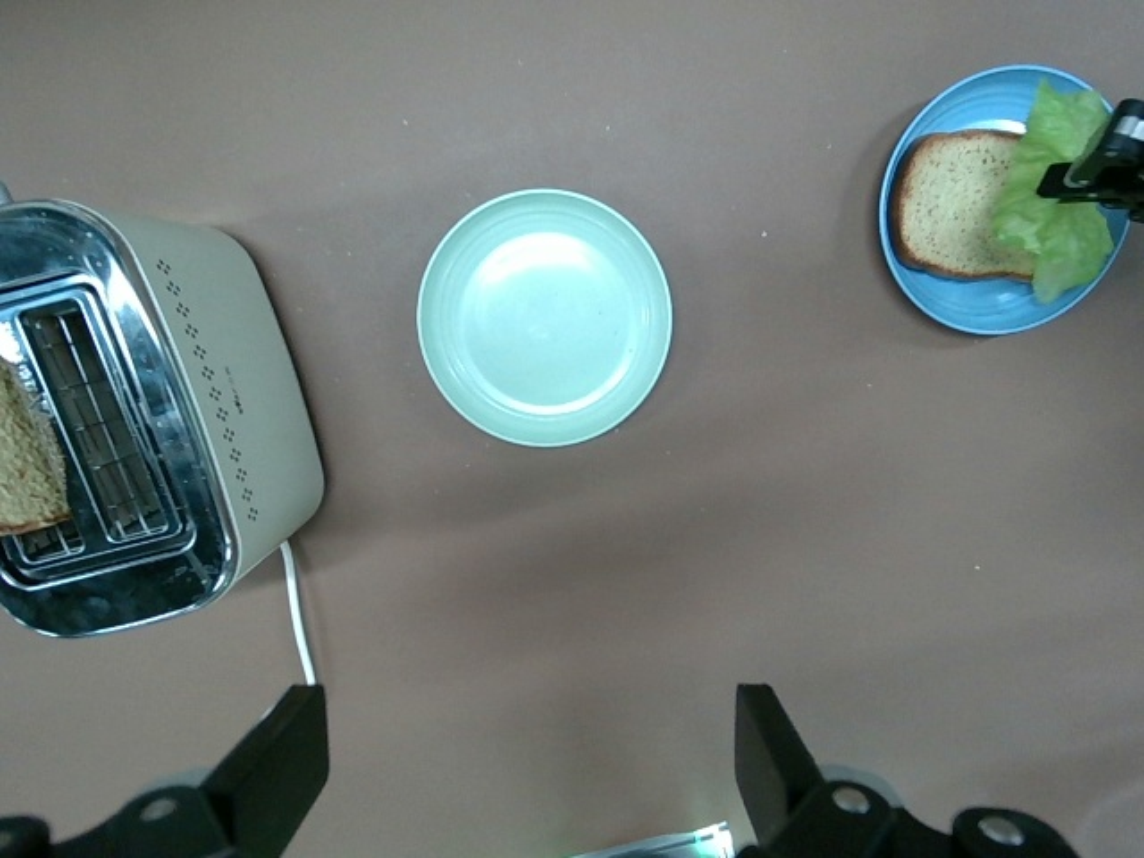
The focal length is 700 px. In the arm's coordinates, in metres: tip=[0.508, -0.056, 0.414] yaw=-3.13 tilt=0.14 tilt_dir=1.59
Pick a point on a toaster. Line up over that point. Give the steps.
Toaster: at (140, 331)
Where the gripper would land: (563, 396)
Gap right in the image ≈ -0.229 m
Gap up in the image ≈ 0.073 m
Image right, in the arm's axes = (cos(yaw), sin(yaw)) = (cos(-3.13), sin(-3.13)) = (-1.000, -0.012)
Image up, in the arm's axes = (-sin(yaw), cos(yaw)) = (0.012, -1.000)
Move = gap right · image right + gap up · image up = -0.229 · (-1.000, -0.012) + 0.073 · (0.012, -1.000) = (0.230, -0.070) m
New position = tip + move = (0.508, -0.056) + (0.230, -0.070) = (0.738, -0.126) m
Length of the move = √(0.230² + (-0.070)²) = 0.240 m
Lined up already (within 0.02 m)? 0.240 ≥ 0.02, so no
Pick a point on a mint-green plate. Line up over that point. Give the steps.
Mint-green plate: at (546, 299)
Where the gripper would land: (563, 396)
Gap right in the image ≈ -0.012 m
Gap up in the image ≈ 0.078 m
Image right, in the arm's axes = (cos(yaw), sin(yaw)) = (cos(-3.13), sin(-3.13)) = (-1.000, -0.012)
Image up, in the arm's axes = (-sin(yaw), cos(yaw)) = (0.012, -1.000)
Move = gap right · image right + gap up · image up = -0.012 · (-1.000, -0.012) + 0.078 · (0.012, -1.000) = (0.013, -0.078) m
New position = tip + move = (0.508, -0.056) + (0.013, -0.078) = (0.521, -0.134) m
Length of the move = √(0.013² + (-0.078)²) = 0.079 m
Lined up already (within 0.02 m)? 0.079 ≥ 0.02, so no
